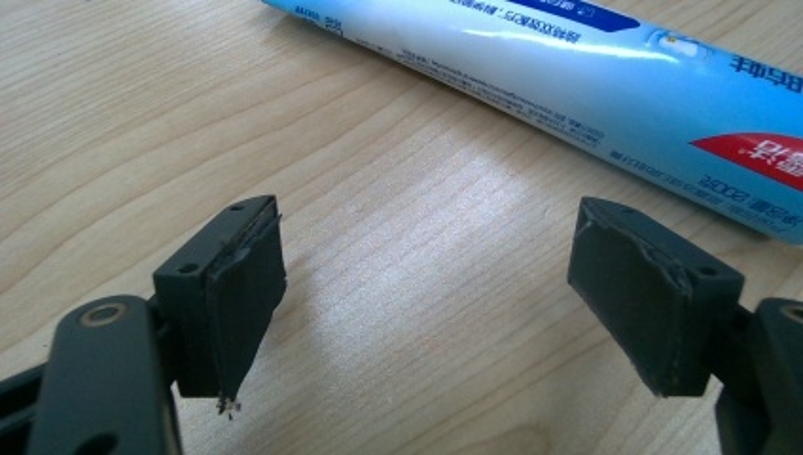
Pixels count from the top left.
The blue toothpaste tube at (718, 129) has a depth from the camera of 10 centimeters.
